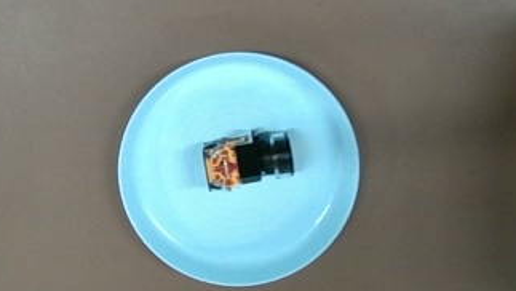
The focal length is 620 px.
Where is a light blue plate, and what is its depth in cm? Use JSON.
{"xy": [254, 234], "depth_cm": 50.2}
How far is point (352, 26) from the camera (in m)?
0.476
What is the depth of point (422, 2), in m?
0.472
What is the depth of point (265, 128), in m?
0.485
